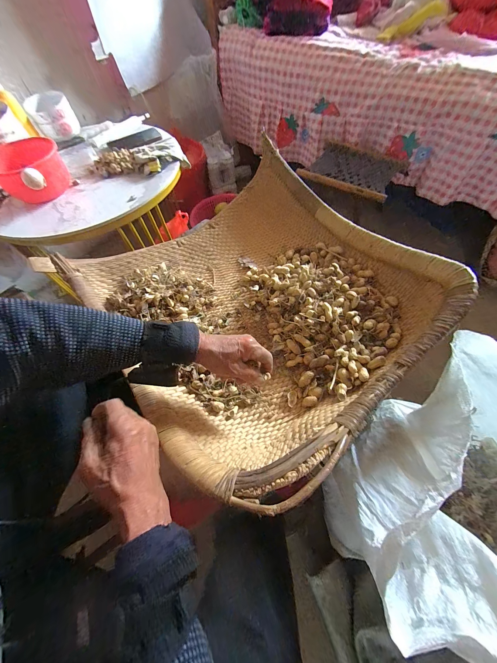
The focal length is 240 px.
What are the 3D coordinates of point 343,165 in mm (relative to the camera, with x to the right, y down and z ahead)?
(352, -613, 871)

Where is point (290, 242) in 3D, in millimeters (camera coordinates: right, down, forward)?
(117, -248, 663)

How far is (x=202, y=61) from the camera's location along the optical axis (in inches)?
37.70

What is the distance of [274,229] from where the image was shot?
677mm

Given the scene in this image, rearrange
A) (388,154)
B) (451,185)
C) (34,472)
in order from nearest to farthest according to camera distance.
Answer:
1. (34,472)
2. (451,185)
3. (388,154)

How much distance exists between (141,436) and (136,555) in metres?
0.105

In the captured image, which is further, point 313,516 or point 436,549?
point 313,516

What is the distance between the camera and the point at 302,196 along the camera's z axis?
25.09 inches

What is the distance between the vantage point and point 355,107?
88.3 centimetres

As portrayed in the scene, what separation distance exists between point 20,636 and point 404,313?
0.687 meters

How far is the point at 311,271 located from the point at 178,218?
0.557 m

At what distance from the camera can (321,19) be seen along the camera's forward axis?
919mm

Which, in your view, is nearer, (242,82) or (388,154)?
(388,154)

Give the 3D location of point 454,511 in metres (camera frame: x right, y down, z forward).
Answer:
(0.276, 0.240, 0.316)

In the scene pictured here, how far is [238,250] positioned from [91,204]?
394mm

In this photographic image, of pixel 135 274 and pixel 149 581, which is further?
pixel 135 274

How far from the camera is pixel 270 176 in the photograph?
67.6 centimetres

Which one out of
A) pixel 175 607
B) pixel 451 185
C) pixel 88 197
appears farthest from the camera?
pixel 451 185

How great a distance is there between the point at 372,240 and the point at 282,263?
0.693 feet

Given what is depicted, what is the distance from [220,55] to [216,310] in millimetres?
1245

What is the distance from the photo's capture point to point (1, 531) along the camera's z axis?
0.951 feet

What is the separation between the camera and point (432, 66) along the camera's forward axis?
773 millimetres

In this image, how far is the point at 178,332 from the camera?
1.104ft
